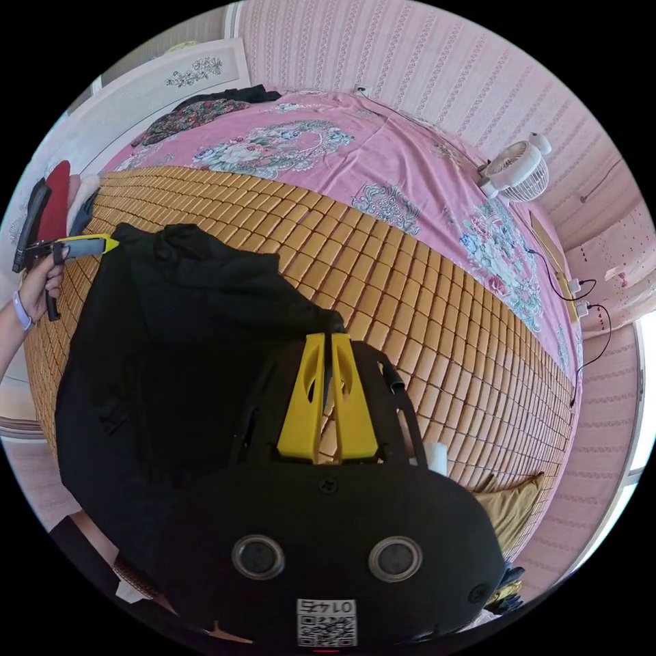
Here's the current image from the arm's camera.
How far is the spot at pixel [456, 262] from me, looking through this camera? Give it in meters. 0.281 meters
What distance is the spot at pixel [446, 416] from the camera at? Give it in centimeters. 21.8 centimeters
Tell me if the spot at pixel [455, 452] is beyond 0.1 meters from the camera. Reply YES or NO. YES
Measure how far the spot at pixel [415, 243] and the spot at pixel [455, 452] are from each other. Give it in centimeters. 32.4 centimeters
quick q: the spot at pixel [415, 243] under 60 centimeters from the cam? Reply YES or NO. YES
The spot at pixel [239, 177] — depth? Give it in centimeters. 27.7 centimeters
